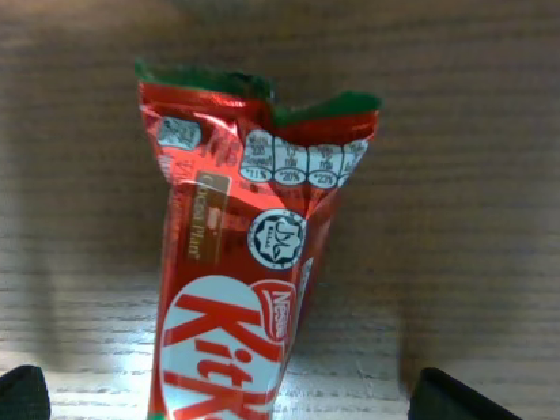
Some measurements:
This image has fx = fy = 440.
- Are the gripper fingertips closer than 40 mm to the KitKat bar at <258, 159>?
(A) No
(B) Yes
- A
